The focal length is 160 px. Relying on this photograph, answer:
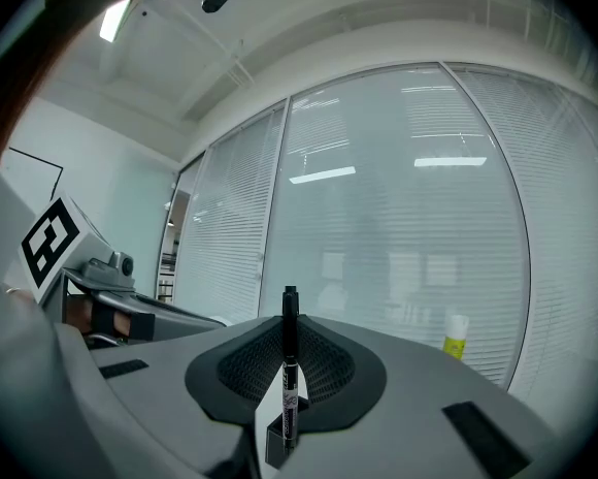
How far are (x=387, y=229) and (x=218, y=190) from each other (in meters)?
1.17

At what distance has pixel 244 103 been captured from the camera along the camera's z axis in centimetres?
127.2

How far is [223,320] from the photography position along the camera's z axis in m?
0.78

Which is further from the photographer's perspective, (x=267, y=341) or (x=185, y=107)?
(x=185, y=107)

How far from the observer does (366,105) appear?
630mm

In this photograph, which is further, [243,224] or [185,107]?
[185,107]

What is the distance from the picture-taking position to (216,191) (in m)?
1.11

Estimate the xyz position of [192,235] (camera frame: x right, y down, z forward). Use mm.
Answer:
(-898, -28, 1160)

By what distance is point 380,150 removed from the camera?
1.840 feet

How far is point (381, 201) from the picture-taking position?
0.53m

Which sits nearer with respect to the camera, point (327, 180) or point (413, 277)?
point (413, 277)

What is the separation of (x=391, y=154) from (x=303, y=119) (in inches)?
23.62

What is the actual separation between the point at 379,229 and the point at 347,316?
32.9 cm

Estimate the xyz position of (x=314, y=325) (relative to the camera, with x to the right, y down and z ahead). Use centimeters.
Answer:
(1.0, 5.3, 8.9)

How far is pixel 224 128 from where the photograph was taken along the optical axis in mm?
1334

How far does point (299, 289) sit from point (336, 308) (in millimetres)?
167

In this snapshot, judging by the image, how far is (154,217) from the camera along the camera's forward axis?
161.7 cm
